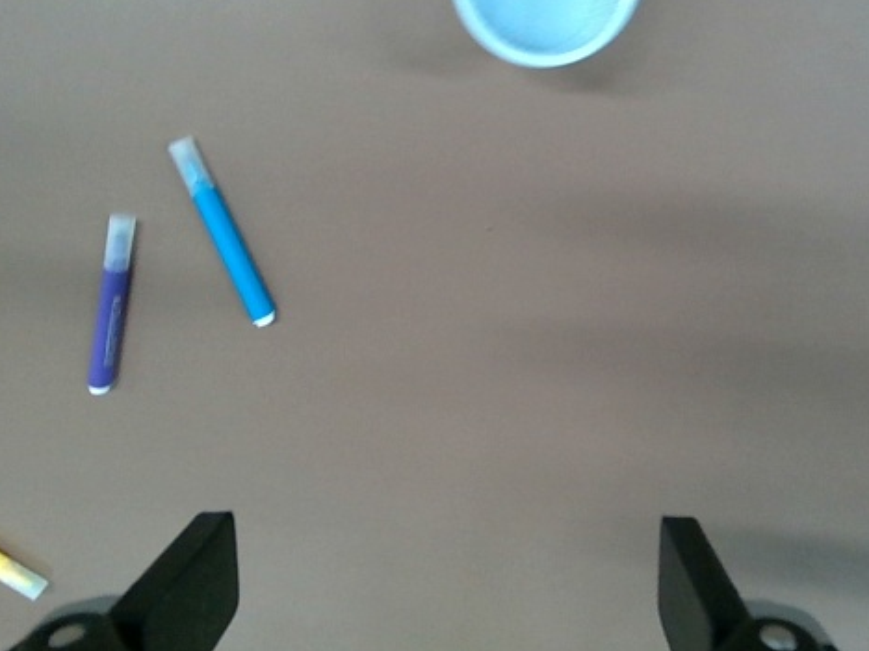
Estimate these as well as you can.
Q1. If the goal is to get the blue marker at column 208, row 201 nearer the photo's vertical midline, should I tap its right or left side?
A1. left

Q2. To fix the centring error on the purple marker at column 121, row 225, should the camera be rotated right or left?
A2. left

